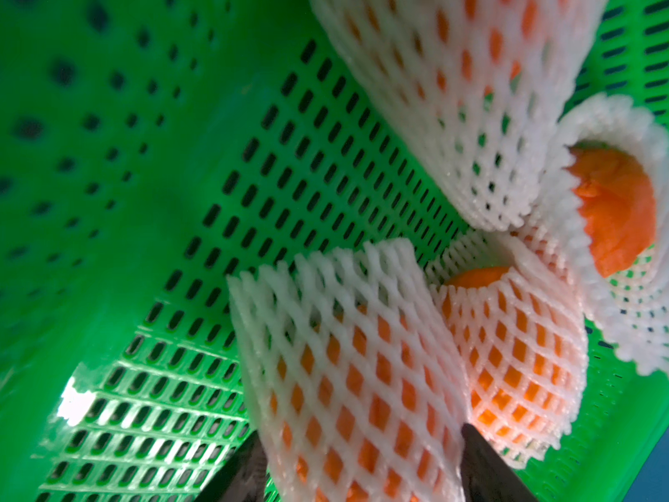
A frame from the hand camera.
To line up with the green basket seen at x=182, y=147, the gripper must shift left.
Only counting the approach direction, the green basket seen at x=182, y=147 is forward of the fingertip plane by 2.0 centimetres.
